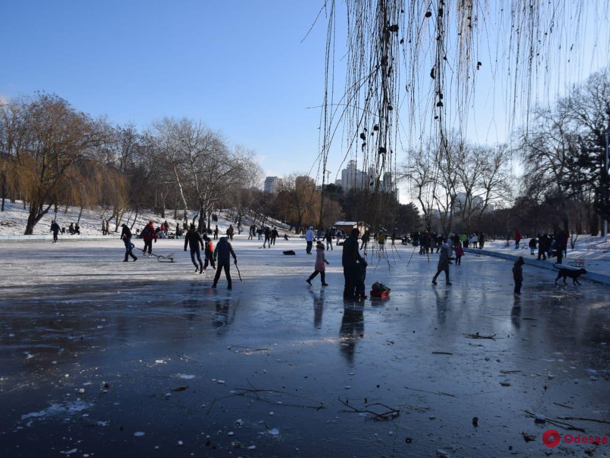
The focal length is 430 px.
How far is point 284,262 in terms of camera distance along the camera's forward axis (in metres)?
20.5

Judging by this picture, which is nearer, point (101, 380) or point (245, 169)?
point (101, 380)

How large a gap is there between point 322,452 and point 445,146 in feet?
7.33

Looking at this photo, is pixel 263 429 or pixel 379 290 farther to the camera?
pixel 379 290

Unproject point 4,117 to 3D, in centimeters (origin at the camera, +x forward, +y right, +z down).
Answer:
(3468, -2353, -873)

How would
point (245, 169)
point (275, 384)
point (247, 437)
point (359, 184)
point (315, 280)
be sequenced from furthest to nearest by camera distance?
point (245, 169) > point (315, 280) > point (275, 384) > point (247, 437) > point (359, 184)

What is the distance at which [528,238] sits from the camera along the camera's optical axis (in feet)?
174

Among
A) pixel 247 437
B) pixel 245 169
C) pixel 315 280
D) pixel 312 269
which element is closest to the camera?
pixel 247 437

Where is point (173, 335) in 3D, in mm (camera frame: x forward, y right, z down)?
(6341, -1905, 1545)

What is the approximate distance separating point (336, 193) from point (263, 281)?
1062cm

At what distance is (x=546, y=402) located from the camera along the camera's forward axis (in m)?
3.95

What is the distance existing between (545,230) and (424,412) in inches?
2949

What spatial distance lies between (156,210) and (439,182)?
68932 mm

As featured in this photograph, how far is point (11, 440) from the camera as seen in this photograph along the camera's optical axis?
3.17 m

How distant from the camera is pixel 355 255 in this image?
9862 mm

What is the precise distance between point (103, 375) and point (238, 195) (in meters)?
53.4

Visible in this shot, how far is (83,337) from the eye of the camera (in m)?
6.12

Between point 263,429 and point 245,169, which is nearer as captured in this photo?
point 263,429

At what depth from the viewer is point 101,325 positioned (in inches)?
271

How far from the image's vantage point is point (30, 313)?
771 cm

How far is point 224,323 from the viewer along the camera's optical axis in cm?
726

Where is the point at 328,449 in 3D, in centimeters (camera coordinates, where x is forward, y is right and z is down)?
(309, 17, 157)

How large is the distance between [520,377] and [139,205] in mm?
62662
